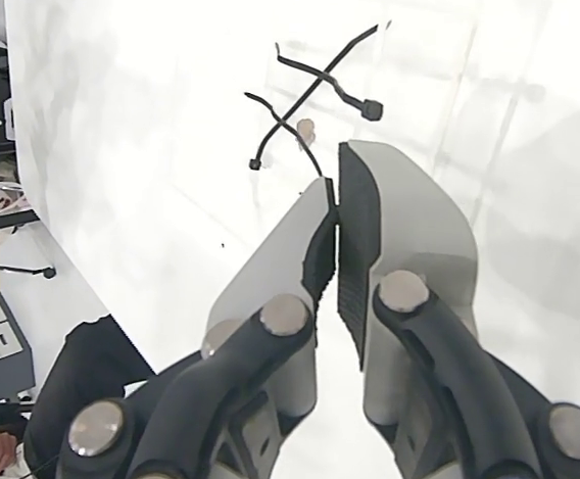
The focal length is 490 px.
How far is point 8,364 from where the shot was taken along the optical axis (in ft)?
8.431

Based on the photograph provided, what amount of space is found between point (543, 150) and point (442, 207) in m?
0.054

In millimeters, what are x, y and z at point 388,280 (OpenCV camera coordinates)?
(16, 6, 84)

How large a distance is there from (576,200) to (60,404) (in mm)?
1025

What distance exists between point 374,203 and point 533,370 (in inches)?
3.70

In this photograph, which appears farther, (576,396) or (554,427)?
(576,396)

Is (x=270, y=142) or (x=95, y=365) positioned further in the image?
(x=95, y=365)

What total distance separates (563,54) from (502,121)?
0.084ft

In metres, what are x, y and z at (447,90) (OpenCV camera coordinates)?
(0.048, -0.046, 0.142)

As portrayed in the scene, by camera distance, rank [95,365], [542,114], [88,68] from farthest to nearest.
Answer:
1. [95,365]
2. [88,68]
3. [542,114]

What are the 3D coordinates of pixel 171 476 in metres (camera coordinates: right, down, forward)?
(-0.014, 0.028, 0.067)

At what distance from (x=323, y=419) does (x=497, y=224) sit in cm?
14.2

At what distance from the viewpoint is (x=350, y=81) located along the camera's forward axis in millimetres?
170

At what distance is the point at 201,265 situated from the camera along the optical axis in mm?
293

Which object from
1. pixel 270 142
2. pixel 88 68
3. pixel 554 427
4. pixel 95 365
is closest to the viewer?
pixel 554 427

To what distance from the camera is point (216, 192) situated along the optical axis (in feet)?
0.851

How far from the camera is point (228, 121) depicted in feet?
0.770

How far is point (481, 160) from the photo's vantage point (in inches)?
5.58

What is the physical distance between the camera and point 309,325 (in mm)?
84

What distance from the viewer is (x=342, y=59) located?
16.9cm

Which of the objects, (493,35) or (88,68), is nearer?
(493,35)

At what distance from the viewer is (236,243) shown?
260mm

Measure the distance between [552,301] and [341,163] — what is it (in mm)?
79
